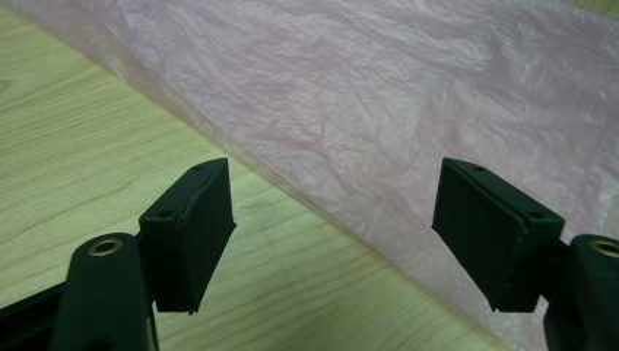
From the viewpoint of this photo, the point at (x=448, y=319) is 118 mm away.
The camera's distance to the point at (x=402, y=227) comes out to 135 mm.
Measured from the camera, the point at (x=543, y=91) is 176 mm away.
